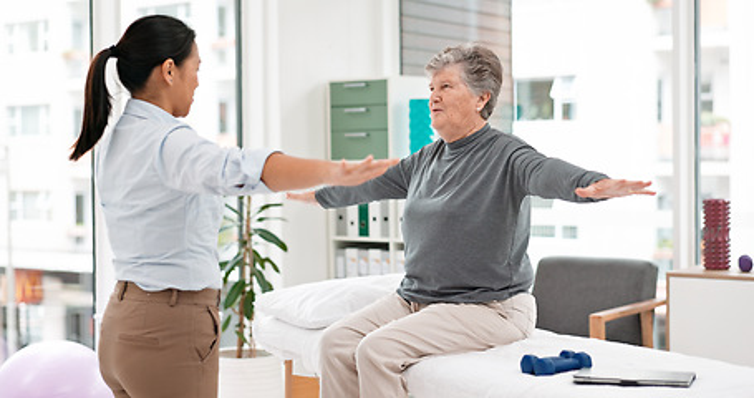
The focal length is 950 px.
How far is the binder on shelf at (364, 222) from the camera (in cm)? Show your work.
Edge pixels: (363, 204), (363, 237)
Actual size ≈ 16.6 cm
Apparent size = 237 - 204 = 33 px
Depth = focal length × actual size / apparent size = 950 × 16.6 / 33 = 477.9 cm
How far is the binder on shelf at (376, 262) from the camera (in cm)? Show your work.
Edge pixels: (375, 249), (376, 274)
Actual size ≈ 12.7 cm
Apparent size = √((376 - 375)² + (274 - 249)²) = 25 px
Depth = focal length × actual size / apparent size = 950 × 12.7 / 25 = 482.6 cm
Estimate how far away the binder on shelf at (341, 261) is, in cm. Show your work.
Edge pixels: (340, 248), (340, 277)
Actual size ≈ 15.0 cm
Apparent size = 277 - 248 = 29 px
Depth = focal length × actual size / apparent size = 950 × 15.0 / 29 = 491.4 cm
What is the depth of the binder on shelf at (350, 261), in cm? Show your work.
Edge pixels: (351, 248), (351, 277)
Actual size ≈ 14.6 cm
Apparent size = 277 - 248 = 29 px
Depth = focal length × actual size / apparent size = 950 × 14.6 / 29 = 478.3 cm
